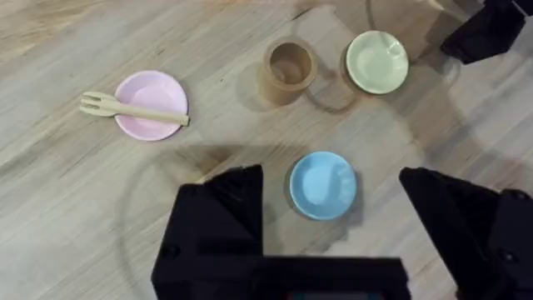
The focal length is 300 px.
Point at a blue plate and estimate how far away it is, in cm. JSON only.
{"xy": [324, 183], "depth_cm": 35.8}
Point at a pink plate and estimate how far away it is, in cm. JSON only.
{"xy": [151, 103], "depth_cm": 34.2}
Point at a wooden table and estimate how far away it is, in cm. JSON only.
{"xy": [67, 209], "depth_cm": 32.6}
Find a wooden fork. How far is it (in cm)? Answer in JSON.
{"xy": [134, 110], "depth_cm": 32.7}
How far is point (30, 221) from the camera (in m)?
0.320
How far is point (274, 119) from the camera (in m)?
0.362
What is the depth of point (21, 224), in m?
0.319
